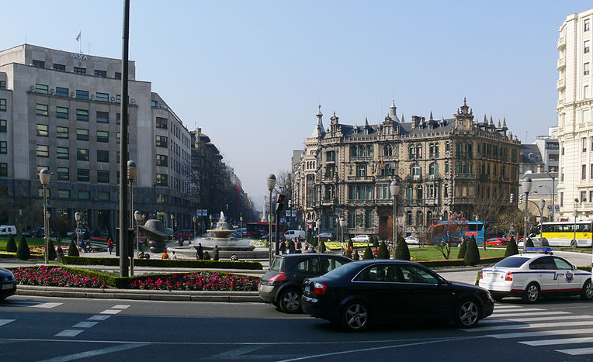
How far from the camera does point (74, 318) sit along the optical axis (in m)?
13.8

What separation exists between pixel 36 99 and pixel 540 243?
214ft

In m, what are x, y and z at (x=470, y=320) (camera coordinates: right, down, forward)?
(4.01, 3.21, 13.61)

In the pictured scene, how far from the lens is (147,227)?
163 ft

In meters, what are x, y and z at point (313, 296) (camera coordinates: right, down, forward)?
(0.38, 2.53, 12.95)

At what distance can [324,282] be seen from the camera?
1283 centimetres

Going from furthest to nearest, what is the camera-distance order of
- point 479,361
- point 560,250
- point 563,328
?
point 560,250 → point 563,328 → point 479,361

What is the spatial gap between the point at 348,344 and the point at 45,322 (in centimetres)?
683

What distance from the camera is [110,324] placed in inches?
516

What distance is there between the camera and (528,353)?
10785mm

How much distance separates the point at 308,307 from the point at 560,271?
34.7 ft

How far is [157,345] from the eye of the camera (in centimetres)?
1097

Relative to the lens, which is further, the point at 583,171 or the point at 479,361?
the point at 583,171

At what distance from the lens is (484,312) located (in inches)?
543

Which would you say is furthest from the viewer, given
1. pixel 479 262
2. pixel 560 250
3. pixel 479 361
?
pixel 560 250

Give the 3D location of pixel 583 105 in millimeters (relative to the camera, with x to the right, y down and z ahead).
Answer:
(34835, -9239, 71702)

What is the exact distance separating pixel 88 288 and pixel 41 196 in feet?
219

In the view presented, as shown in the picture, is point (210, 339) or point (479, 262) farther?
point (479, 262)

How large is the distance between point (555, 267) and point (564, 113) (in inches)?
2446

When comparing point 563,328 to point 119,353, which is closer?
point 119,353

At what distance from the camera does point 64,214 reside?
75886mm

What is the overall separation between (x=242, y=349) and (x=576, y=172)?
7099 cm

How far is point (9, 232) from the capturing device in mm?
69783
